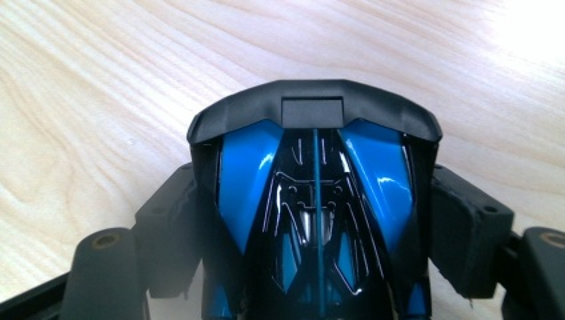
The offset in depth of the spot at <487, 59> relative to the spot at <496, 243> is 7.3 centimeters.
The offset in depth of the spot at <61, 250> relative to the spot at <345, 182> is 4.8 centimeters.
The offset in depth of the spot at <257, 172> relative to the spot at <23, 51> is -8.3 centimeters.
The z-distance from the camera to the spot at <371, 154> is 7.2 centimeters.
